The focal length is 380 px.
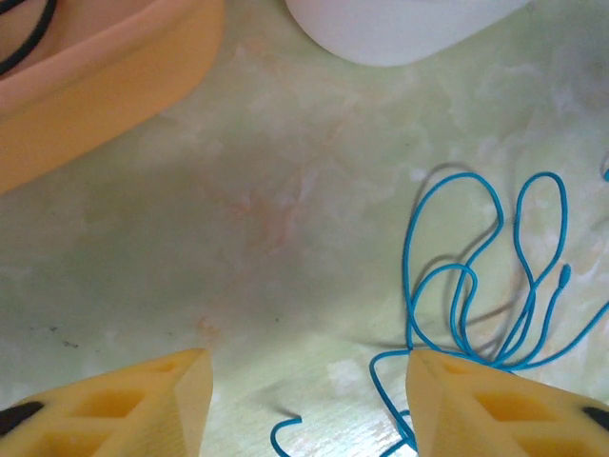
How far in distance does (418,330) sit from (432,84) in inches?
4.14

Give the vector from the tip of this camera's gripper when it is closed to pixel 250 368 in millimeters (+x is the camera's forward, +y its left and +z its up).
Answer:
(47, 22, -24)

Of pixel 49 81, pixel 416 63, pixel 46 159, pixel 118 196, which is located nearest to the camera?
pixel 49 81

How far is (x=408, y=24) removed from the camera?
0.388 feet

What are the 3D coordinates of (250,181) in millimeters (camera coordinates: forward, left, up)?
(149, 21, 19)

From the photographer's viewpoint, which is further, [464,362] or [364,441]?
[364,441]

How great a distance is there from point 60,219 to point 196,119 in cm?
6.3

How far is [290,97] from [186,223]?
0.07 m

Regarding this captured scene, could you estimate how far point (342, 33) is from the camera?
0.13 meters

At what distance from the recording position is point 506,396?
0.07 metres

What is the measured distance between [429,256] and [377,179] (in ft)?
0.13

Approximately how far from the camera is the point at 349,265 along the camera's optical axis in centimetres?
15.1

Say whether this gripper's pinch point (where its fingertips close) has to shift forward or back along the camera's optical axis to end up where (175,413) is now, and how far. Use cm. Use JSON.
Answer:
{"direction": "back", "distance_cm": 2.4}

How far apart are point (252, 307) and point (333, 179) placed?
2.39 inches

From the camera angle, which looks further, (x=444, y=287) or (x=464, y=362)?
(x=444, y=287)

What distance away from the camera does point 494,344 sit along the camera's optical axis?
15.6cm

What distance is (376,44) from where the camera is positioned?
0.14 meters

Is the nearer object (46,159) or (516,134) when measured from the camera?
(46,159)

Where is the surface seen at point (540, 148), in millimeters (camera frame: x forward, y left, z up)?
(167, -106, 36)

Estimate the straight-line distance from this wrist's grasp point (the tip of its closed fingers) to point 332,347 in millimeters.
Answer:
56

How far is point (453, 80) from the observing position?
6.46 inches

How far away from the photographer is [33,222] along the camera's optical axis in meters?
0.14

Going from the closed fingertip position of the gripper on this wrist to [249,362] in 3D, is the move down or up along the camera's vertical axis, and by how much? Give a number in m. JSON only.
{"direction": "down", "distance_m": 0.022}

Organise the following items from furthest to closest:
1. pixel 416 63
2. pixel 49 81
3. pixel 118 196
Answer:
pixel 416 63, pixel 118 196, pixel 49 81

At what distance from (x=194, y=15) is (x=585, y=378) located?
201mm

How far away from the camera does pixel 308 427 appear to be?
0.14 m

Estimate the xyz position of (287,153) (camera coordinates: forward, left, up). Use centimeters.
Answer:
(15.2, 0.7, 3.0)
